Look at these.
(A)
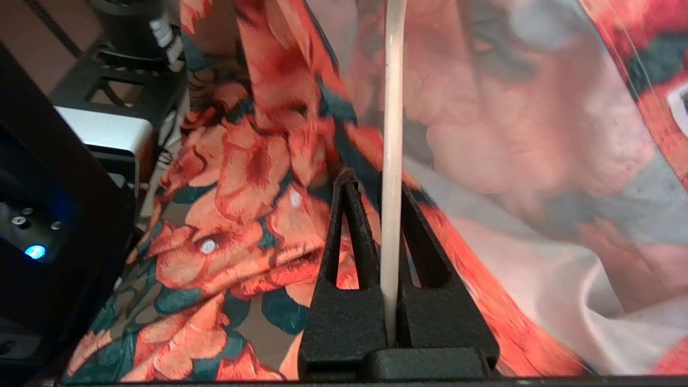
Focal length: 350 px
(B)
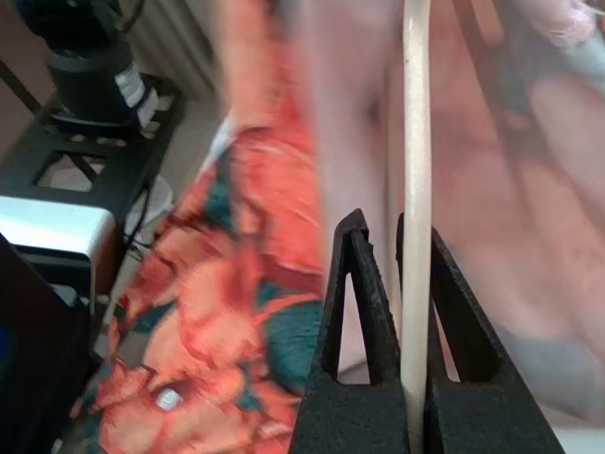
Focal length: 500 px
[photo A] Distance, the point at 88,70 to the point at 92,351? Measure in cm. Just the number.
42.6

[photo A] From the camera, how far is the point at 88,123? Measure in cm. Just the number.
43.9

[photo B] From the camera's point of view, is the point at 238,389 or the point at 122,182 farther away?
point at 122,182

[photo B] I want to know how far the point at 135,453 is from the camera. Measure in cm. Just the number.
29.5

